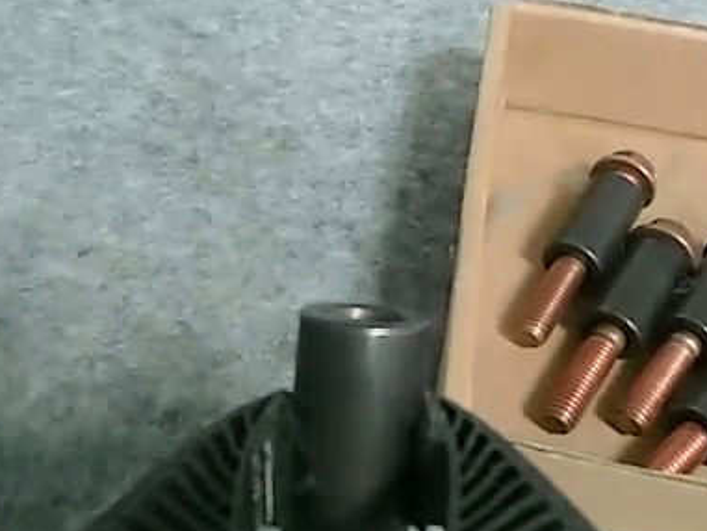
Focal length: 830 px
range the black sleeve located at (359, 372) to the surface at (425, 312) (meters): 0.119
camera range to the black sleeve located at (359, 372) (meters): 0.118
the box located at (672, 82) depth from viewpoint (meters): 0.274
depth of the surface at (275, 207) (meters): 0.258
depth reading for the surface at (425, 312) (meters): 0.236
which nearer the surface at (234, 504) or the surface at (696, 62): surface at (234, 504)
the surface at (442, 283) range from camera (meters): 0.243
